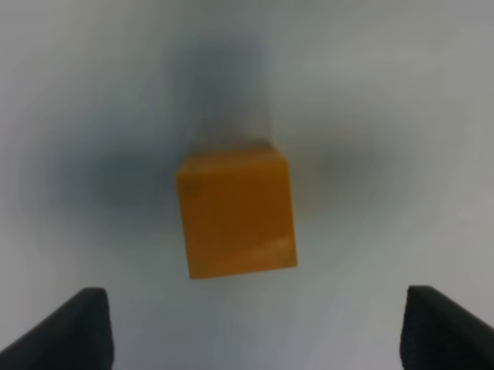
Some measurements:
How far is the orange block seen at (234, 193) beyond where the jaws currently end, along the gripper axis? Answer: Around 46 millimeters to go.
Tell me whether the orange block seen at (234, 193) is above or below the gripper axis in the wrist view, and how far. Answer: Shift 11 millimeters up to line up.
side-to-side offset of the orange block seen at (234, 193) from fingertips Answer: Estimate: 9 millimeters to the left.
